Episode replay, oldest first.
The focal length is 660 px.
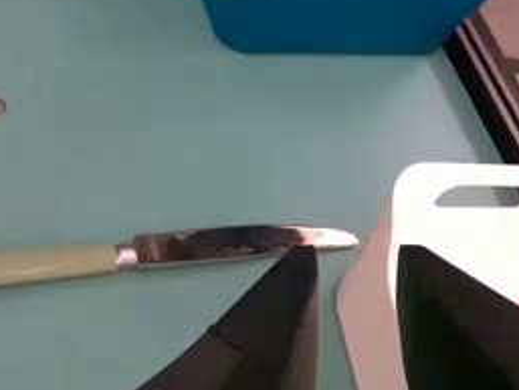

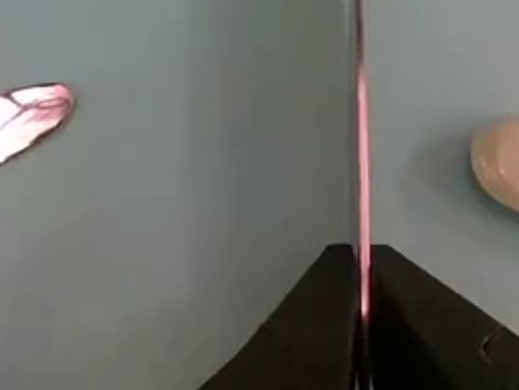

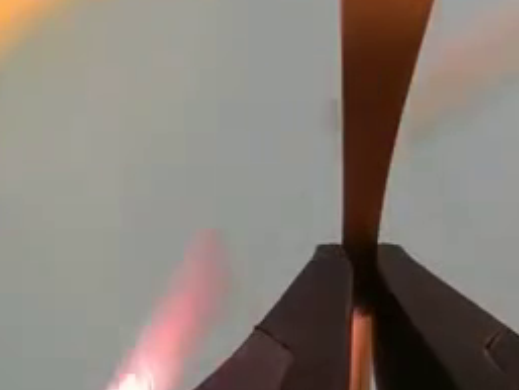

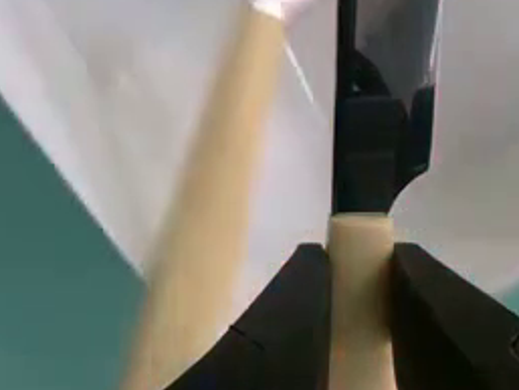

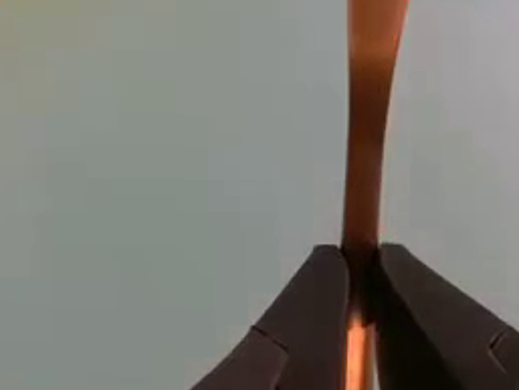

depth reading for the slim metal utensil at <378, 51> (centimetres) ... 8.8
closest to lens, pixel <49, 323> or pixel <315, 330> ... pixel <315, 330>
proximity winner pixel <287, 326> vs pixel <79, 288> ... pixel <287, 326>
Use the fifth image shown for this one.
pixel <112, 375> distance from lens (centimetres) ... 26.9
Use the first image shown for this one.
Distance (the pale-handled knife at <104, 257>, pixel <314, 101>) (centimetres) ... 16.7
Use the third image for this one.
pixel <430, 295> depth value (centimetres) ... 8.4
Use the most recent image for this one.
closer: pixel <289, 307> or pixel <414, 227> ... pixel <289, 307>
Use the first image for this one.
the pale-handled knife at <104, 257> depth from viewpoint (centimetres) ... 29.0
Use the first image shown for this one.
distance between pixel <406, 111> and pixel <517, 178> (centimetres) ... 13.1
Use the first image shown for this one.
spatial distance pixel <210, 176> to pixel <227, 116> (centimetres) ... 4.5
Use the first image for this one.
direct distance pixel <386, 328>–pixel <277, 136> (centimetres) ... 14.1
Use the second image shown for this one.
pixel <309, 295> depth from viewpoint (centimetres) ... 8.5
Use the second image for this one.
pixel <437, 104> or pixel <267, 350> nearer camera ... pixel <267, 350>
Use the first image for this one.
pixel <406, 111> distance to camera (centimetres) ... 41.6
